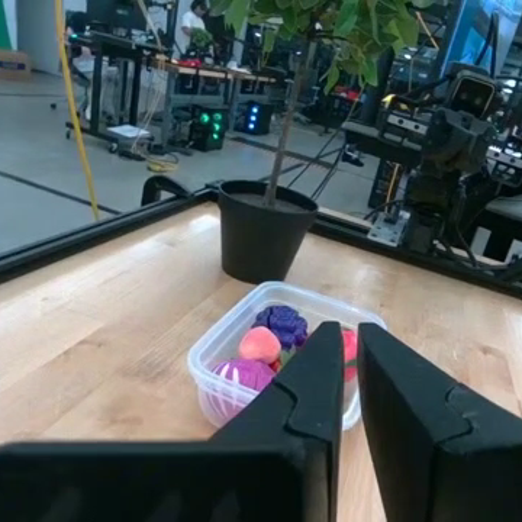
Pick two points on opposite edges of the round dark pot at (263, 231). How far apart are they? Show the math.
Actual size ≈ 9.8 cm
Edges: (221, 232), (305, 232)
Size in pixels = 305 - 221 = 84 px
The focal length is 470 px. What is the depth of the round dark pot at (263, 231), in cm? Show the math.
Depth = focal length × actual size / size in pixels = 470 × 9.8 / 84 = 54.8 cm
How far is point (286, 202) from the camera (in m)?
0.610
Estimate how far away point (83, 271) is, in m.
0.489
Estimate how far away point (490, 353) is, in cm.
53.8
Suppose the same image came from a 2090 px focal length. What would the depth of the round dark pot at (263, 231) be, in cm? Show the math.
Depth = focal length × actual size / size in pixels = 2090 × 9.8 / 84 = 243.8 cm
